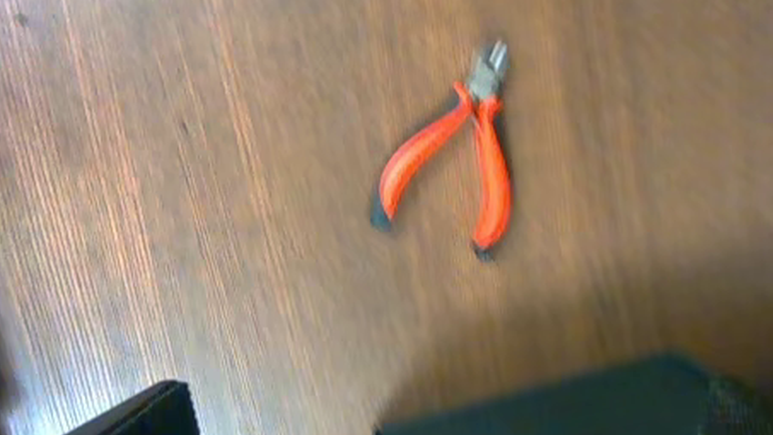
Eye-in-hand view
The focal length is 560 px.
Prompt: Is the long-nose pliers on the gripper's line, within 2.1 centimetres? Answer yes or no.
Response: Yes.

